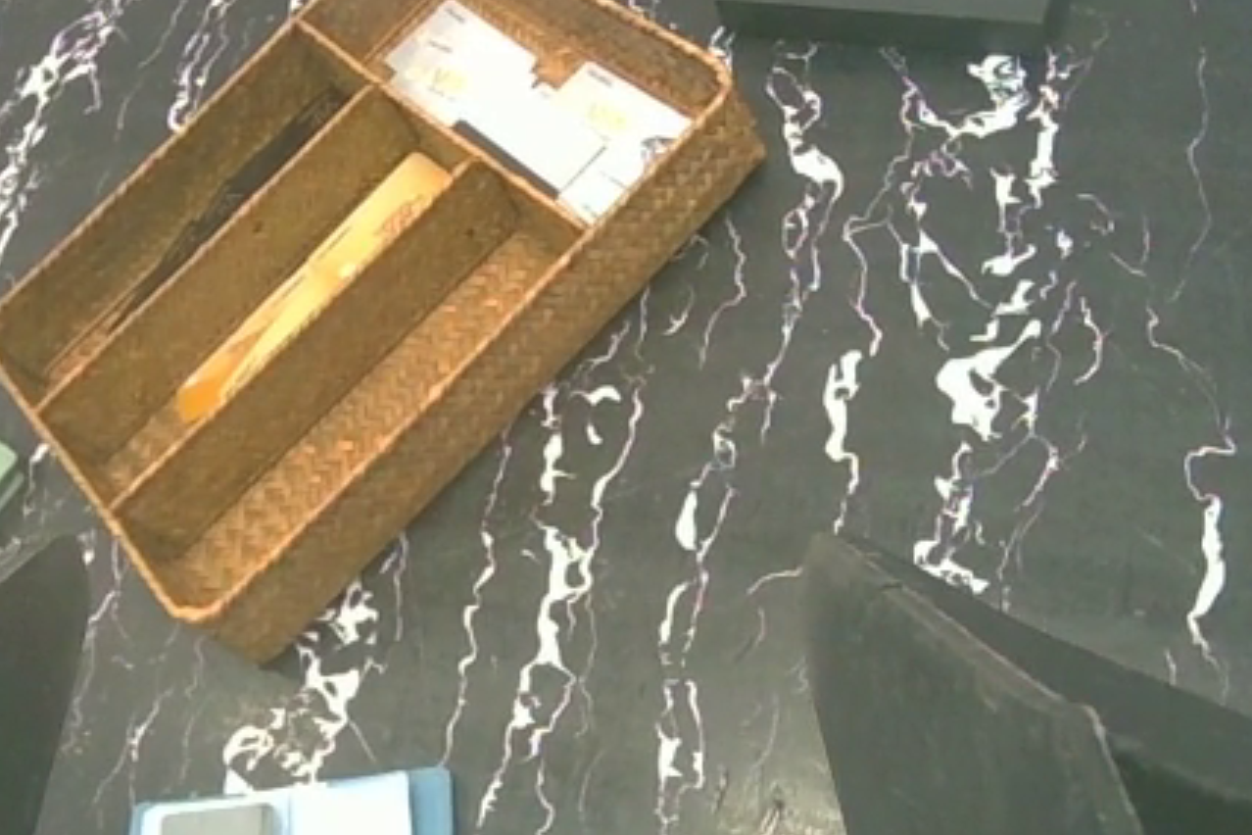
Prompt: Suppose another picture is butted against this photo's right edge. Is the wicker basket at pixel [260, 498] nearer that shared border than the opposite edge?
Response: no

Prompt: If arms enter from the left and right edges of the photo and the nearer arm always does the grasp, should the right arm take the wicker basket at pixel [260, 498]?
Response: no

